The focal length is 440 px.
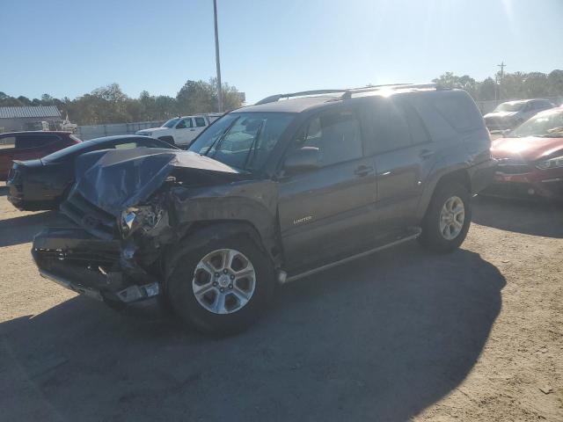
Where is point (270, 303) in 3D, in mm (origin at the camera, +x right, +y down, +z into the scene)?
(-106, 892, 4215)

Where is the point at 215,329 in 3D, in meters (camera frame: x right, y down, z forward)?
(-0.53, 0.96, 3.56)

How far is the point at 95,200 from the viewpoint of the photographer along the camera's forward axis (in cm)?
406

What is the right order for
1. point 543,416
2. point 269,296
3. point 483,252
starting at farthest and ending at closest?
point 483,252
point 269,296
point 543,416

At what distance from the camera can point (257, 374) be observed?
314cm

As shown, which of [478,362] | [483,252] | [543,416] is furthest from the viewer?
[483,252]

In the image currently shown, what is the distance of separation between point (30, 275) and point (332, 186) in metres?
3.98

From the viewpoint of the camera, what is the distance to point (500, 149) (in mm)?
7723

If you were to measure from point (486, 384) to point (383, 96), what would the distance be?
10.3ft

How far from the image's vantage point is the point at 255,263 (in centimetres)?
370

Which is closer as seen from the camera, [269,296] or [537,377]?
[537,377]

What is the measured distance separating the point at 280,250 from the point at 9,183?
666 cm

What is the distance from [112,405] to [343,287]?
2.48 m

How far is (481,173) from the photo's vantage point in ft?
18.4

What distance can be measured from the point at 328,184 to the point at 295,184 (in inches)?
15.3

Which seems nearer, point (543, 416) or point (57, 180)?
point (543, 416)

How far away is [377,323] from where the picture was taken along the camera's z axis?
149 inches

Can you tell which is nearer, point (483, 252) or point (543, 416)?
point (543, 416)

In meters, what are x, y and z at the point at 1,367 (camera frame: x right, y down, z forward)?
(-2.17, 1.22, 3.40)

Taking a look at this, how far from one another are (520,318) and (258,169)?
2.62 metres

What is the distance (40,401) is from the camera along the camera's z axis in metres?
2.96

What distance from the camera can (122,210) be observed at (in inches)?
134

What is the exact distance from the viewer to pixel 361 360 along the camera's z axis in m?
3.26
